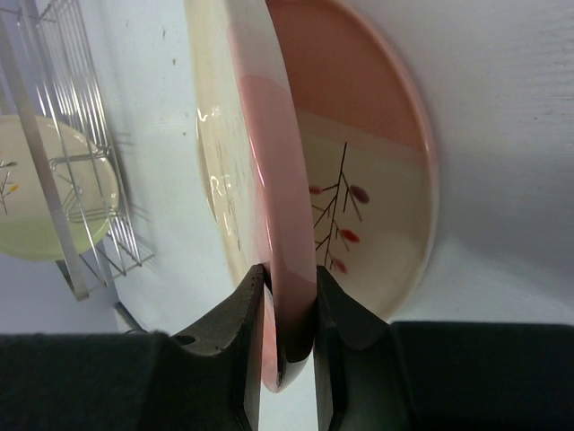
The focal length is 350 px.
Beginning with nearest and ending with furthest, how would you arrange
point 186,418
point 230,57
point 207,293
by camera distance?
point 186,418, point 230,57, point 207,293

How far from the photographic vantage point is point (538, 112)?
0.399 feet

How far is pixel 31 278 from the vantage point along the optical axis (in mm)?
799

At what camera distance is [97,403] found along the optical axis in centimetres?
3.1

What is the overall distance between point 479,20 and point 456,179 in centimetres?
6.0

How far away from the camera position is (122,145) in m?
0.50

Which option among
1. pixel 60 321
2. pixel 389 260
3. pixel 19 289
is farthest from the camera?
pixel 60 321

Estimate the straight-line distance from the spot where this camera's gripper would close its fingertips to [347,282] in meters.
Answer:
0.07

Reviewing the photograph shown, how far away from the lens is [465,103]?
13.9cm

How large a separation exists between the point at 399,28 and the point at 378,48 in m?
0.01

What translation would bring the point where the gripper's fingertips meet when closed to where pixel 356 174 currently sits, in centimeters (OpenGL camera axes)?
(3.5, 4.5, -3.0)

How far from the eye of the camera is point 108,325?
3.076 ft

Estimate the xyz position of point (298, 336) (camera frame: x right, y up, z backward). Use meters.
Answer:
(0.002, -0.039, -0.117)

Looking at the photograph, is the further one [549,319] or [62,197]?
[62,197]

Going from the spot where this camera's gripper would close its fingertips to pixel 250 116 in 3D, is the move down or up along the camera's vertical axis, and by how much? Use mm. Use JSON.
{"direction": "up", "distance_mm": 51}

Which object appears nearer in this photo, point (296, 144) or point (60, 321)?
point (296, 144)

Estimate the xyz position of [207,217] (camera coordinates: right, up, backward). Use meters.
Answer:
(-0.083, 0.000, -0.350)

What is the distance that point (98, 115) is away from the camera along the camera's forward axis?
21.49 inches

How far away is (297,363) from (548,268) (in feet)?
0.33

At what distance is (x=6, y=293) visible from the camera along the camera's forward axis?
2.541 feet

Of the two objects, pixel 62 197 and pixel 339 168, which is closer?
pixel 339 168

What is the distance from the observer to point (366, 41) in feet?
0.51

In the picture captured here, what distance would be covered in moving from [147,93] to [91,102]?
239mm

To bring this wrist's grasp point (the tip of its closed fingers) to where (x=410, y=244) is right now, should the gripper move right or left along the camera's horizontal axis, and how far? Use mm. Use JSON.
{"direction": "right", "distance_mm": 60}

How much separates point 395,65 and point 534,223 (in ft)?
0.28

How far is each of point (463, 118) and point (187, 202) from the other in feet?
0.98

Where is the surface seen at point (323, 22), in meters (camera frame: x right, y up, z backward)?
(0.015, 0.092, -0.166)
